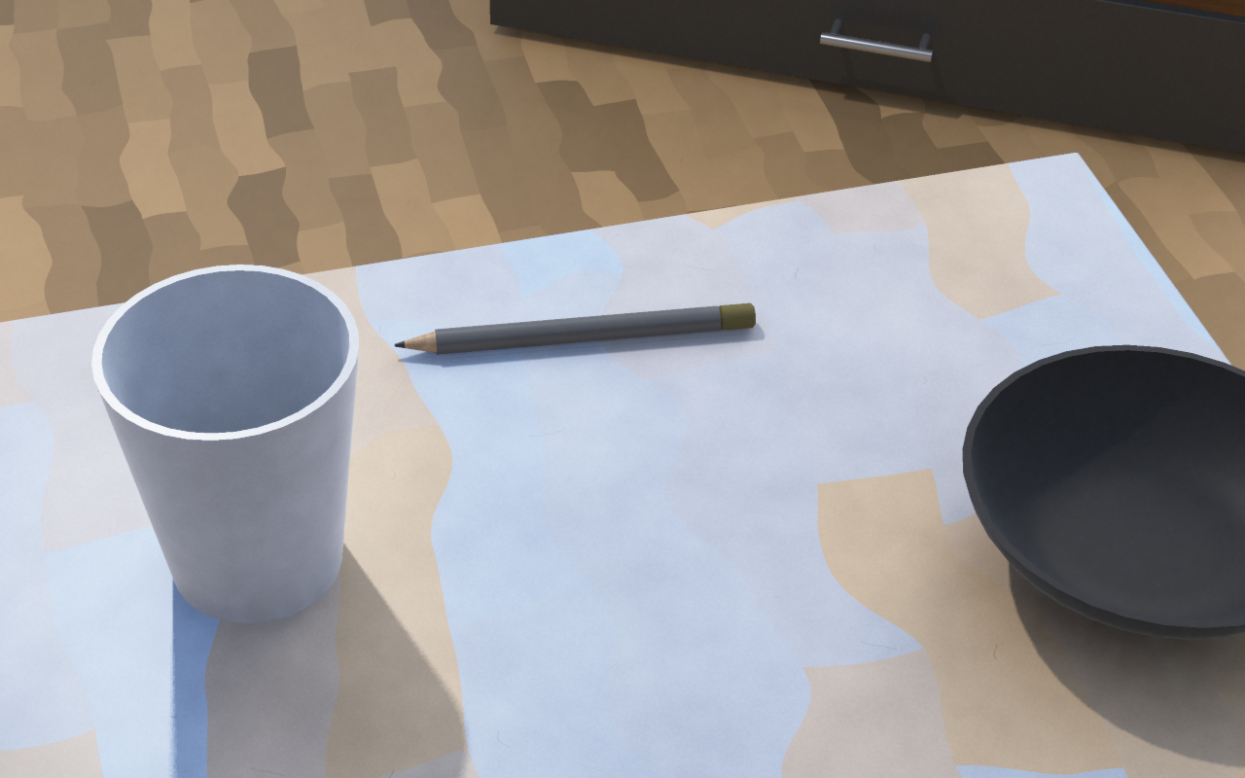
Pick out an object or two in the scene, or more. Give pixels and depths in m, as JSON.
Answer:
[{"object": "cup", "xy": [245, 487], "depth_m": 0.658}, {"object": "pen", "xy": [584, 329], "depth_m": 0.816}]

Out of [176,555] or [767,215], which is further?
[767,215]

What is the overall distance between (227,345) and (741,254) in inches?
9.46

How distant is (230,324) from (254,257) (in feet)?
3.764

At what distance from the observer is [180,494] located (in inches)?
26.08

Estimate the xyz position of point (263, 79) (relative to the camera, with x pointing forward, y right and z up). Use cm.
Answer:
(203.6, -34.7, 29.9)

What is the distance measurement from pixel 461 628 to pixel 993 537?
181 mm

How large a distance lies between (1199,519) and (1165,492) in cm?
1.7

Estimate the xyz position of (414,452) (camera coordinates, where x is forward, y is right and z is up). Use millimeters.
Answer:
(776, -76, -23)

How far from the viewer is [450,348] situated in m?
0.811

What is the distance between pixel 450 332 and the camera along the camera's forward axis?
0.811 metres

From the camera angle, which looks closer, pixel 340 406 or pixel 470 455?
pixel 340 406

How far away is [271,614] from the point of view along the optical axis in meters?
0.712

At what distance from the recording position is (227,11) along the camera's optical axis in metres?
2.124

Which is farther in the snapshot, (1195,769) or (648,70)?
(648,70)

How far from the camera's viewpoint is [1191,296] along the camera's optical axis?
5.968 feet

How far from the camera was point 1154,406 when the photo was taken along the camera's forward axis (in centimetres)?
77.6

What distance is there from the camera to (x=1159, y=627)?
2.222 ft
